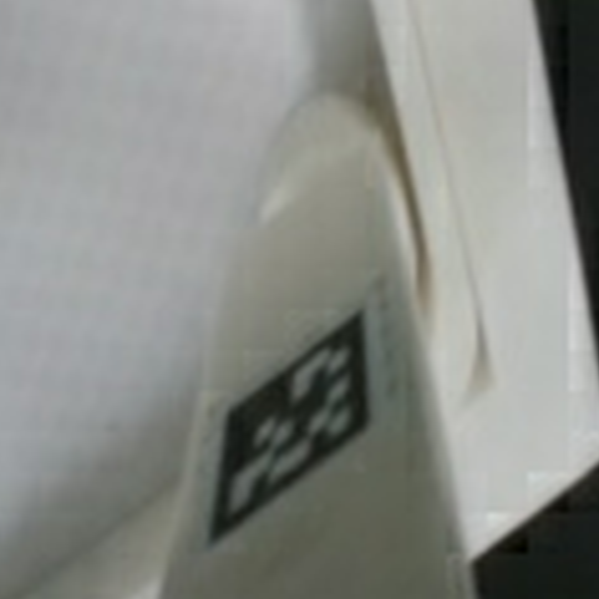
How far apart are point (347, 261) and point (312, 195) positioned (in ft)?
0.091

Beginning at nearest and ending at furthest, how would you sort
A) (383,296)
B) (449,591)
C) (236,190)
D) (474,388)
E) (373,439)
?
1. (449,591)
2. (373,439)
3. (383,296)
4. (474,388)
5. (236,190)

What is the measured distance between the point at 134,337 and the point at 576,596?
0.121 m

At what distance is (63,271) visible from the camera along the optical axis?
7.60 inches

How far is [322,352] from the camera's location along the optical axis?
0.366 ft

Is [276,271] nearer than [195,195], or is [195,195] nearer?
[276,271]

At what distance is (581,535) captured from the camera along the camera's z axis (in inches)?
8.08

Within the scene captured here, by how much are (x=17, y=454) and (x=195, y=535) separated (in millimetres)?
120

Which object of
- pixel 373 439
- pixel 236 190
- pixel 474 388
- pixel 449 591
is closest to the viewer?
pixel 449 591

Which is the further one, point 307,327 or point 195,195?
point 195,195

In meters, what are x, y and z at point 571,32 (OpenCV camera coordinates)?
(0.061, -0.034, 0.179)

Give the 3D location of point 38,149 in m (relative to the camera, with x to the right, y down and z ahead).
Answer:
(-0.058, -0.019, 0.187)

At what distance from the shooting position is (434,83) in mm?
154

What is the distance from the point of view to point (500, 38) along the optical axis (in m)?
0.152

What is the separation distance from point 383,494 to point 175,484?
0.124 meters

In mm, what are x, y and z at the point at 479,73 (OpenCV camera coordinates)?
(35, -25, 154)

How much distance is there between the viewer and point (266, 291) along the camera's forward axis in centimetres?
13.5

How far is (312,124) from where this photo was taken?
0.174 metres

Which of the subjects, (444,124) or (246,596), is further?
(444,124)

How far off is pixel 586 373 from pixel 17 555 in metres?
0.141

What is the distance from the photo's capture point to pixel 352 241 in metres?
0.130

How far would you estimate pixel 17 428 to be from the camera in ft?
0.660

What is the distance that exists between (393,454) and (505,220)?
0.261 ft
